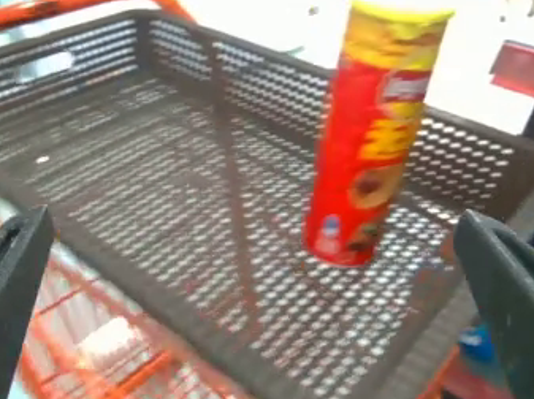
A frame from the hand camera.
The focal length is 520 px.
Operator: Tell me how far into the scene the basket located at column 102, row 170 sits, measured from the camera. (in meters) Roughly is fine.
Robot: 0.53 meters
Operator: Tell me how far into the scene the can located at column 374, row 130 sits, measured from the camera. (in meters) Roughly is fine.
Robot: 0.34 meters
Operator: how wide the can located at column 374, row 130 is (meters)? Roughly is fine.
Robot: 0.06 meters
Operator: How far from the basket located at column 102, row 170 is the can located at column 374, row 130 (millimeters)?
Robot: 286 millimeters
